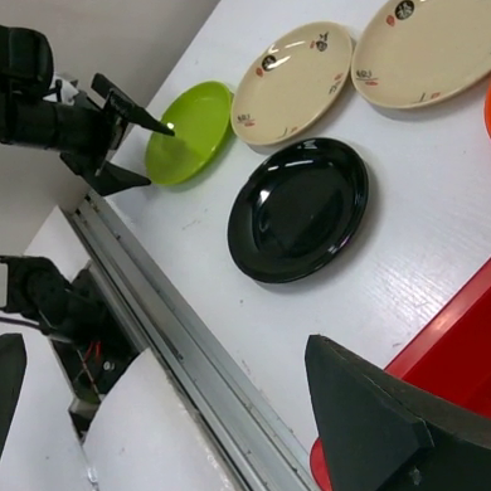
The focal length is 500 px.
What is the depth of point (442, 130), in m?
0.401
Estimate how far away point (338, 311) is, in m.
0.410
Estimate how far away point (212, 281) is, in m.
0.529
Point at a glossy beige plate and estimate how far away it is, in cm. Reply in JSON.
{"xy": [438, 35], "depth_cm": 43.4}
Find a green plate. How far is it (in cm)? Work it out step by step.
Pixel: (198, 117)
Edge pixels: (157, 183), (223, 84)
Apparent span = sqrt((223 - 157)^2 + (183 - 84)^2) = 119 px
Real span ≈ 14.9 cm
Depth = focal length * real span / apparent span = 500 * 14.9 / 119 = 62.6 cm
